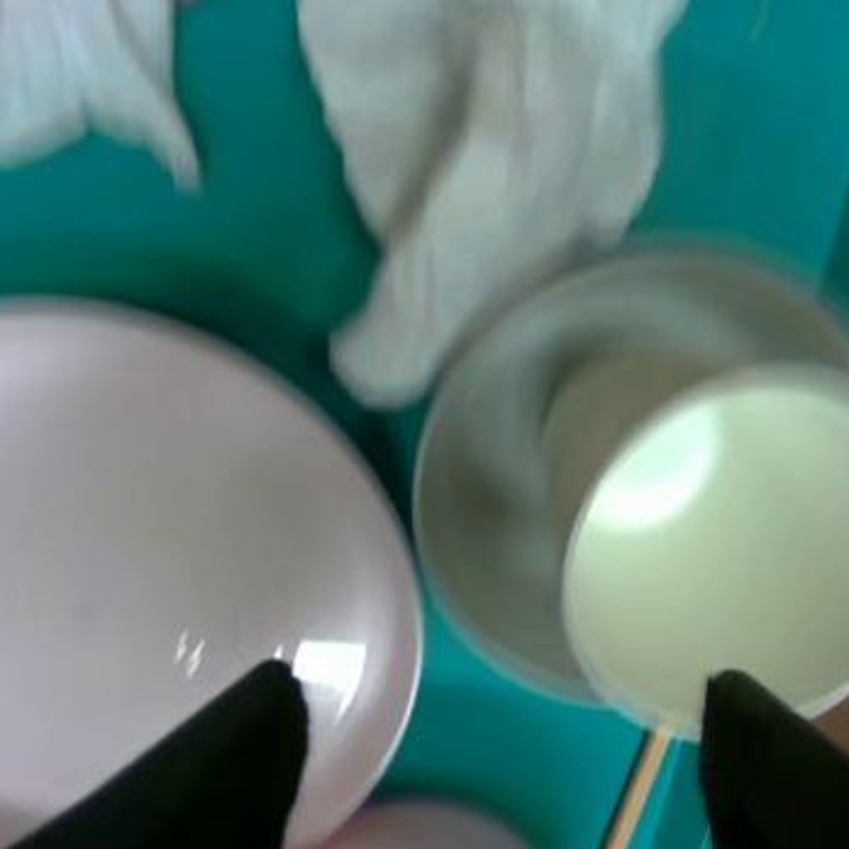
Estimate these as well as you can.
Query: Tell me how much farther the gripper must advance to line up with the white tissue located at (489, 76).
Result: 0.112 m
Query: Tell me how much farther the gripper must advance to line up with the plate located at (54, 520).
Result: 0.118 m
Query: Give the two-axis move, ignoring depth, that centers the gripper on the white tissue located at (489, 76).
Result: left 0.003 m, up 0.064 m
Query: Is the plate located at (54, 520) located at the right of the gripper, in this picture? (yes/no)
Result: no
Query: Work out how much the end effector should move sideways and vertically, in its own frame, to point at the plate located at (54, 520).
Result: left 0.128 m, down 0.052 m
